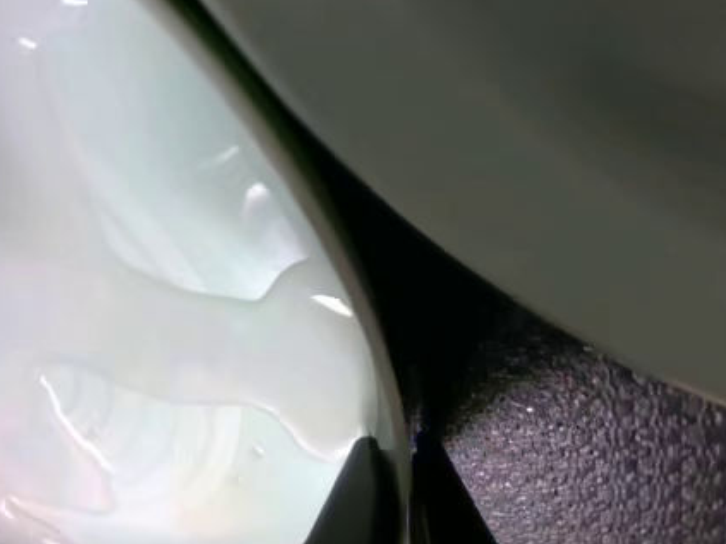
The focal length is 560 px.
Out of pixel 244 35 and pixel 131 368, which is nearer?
pixel 244 35

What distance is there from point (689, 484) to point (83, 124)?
0.110 m

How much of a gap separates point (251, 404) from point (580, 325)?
57mm

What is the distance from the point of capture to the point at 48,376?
0.111m

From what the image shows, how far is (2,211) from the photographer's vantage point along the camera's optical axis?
94mm

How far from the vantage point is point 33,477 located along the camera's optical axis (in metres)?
0.128

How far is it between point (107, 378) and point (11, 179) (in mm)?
39

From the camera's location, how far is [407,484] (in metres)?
0.083

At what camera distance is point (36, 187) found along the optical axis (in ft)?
0.296

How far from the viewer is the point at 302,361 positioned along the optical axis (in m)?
0.090

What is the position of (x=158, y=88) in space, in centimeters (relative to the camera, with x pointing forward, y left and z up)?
(7.4, 2.7, 2.4)

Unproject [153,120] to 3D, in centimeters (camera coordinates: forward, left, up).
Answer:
(7.7, 2.9, 2.1)

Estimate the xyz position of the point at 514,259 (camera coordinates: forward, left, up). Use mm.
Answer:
(74, -20, 2)

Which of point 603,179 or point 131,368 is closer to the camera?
point 603,179

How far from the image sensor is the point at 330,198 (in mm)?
79

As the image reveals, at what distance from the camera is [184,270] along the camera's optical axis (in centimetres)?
9.1

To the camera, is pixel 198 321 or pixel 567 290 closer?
pixel 567 290

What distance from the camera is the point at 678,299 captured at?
0.232 feet

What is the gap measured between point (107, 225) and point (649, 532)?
0.108 m

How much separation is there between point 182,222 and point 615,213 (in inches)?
2.41

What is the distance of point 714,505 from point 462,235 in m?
0.066
